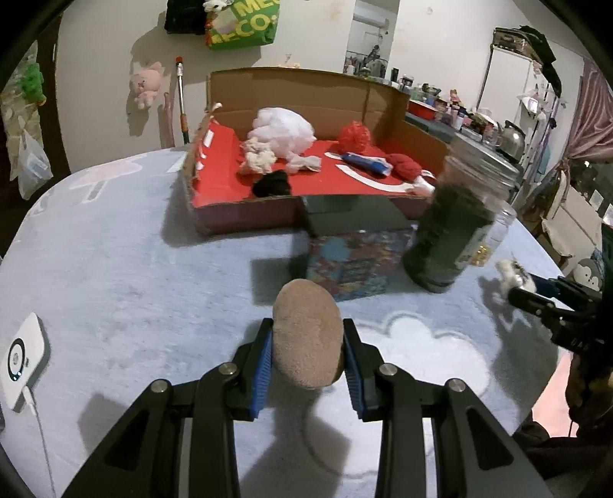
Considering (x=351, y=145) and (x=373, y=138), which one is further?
(x=373, y=138)

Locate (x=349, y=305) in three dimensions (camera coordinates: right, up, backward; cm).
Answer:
(3.1, -2.9, -16.8)

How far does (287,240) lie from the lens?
204 millimetres

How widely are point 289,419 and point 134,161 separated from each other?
447mm

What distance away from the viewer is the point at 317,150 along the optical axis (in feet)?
1.178

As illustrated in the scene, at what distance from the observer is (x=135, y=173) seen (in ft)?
0.887

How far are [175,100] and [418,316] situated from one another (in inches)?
54.33

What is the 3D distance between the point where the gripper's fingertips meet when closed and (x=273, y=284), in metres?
0.052

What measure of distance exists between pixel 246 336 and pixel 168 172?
27.4 centimetres

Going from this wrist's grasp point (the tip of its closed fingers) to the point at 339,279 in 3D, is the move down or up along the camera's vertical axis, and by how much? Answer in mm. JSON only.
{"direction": "up", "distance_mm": 26}

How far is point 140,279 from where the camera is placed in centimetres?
15.5

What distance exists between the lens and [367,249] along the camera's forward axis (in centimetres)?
13.5

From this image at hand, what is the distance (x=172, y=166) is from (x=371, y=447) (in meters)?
0.393

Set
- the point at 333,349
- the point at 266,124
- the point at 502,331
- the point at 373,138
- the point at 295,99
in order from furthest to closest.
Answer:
the point at 373,138 → the point at 295,99 → the point at 266,124 → the point at 502,331 → the point at 333,349

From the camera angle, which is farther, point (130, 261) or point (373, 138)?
point (373, 138)

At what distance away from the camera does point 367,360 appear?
0.276 feet

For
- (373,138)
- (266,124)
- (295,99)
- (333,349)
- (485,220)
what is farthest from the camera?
(373,138)

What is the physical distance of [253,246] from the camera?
7.63 inches

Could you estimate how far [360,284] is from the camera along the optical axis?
0.160 m

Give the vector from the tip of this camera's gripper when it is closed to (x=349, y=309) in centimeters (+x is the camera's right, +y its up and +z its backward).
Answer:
(3.1, 0.3, -3.5)

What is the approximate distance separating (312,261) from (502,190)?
5.41 inches

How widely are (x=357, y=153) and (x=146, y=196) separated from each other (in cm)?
32.1

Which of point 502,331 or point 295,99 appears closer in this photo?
point 502,331

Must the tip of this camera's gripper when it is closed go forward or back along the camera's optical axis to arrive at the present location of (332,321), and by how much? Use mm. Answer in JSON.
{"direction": "back", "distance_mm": 23}

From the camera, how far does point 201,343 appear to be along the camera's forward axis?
132 millimetres

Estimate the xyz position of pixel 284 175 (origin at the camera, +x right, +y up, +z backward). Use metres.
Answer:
(-0.023, 0.089, -0.220)

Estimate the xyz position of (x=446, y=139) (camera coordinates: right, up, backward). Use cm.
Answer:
(60.3, 54.6, -78.0)
